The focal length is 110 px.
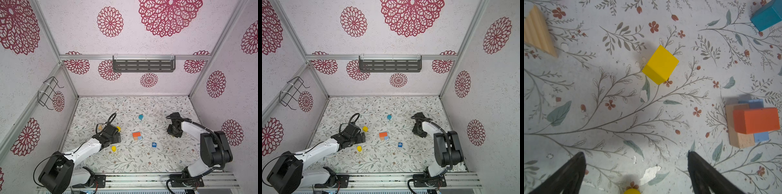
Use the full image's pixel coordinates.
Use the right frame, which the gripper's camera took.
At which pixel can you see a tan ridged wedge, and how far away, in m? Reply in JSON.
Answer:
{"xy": [535, 33], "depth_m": 0.103}

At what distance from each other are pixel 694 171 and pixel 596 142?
110 mm

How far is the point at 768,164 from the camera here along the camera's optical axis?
21.2 cm

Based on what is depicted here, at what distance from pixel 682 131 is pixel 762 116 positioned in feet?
0.35

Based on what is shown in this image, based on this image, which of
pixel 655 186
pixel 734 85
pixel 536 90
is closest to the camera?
pixel 536 90

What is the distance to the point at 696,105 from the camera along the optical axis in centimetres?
17.8

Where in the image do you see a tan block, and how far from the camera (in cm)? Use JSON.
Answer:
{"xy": [738, 135], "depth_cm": 17.9}

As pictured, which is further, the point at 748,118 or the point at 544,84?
the point at 748,118

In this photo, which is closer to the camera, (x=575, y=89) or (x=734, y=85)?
(x=575, y=89)

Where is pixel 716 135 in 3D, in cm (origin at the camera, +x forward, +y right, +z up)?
(18.5, 9.7, -5.6)

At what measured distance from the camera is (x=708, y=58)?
192mm

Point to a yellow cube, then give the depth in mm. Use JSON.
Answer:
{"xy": [660, 64], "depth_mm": 131}

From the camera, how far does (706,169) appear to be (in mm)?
77

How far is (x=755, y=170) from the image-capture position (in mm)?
203

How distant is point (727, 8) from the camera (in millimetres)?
213

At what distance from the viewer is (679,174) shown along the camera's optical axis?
0.16 metres

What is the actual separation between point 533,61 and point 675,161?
0.720ft

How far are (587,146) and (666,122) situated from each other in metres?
0.11

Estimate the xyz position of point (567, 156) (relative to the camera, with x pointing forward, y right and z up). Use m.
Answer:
(0.117, -0.102, -0.066)

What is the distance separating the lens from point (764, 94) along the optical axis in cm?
22.3
